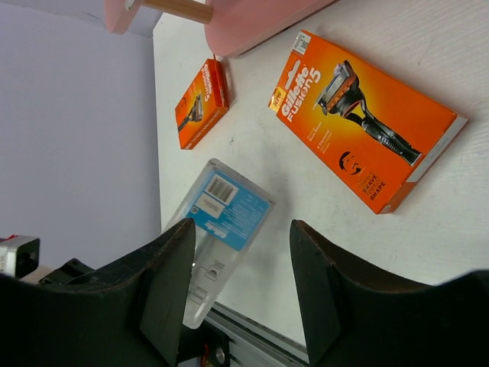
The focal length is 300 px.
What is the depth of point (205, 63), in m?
0.53
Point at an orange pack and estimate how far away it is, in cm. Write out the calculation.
Position in the image: (377, 131)
Edges: (330, 169), (384, 74)
Size in the image = √((384 - 330)² + (169 - 74)²) = 109 px
Physical size ≈ 9.7 cm
Depth = focal length × physical size / size in the image = 300 × 9.7 / 109 = 26.7 cm
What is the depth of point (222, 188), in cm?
35.3
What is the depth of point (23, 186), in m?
0.70
